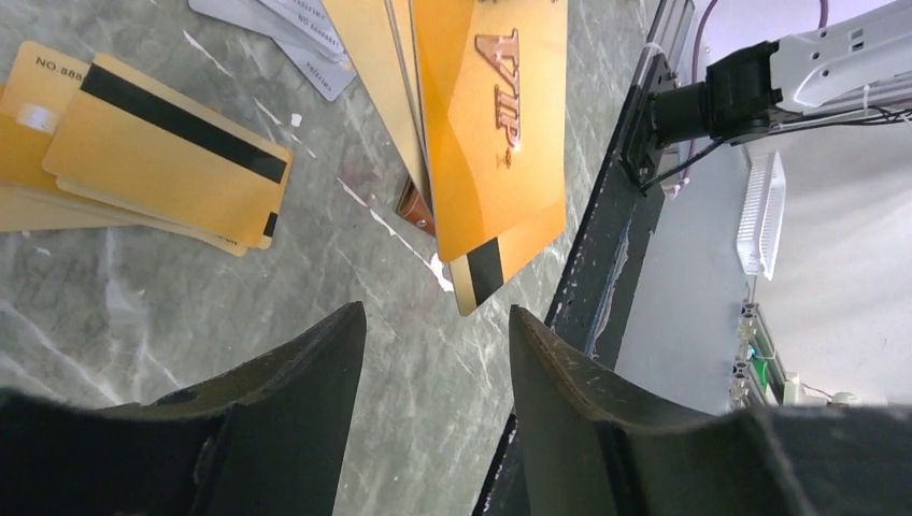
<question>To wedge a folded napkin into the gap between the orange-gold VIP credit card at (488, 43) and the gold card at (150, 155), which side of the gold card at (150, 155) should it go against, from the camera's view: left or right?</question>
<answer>right</answer>
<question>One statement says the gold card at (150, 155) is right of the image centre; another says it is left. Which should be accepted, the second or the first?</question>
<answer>the second</answer>
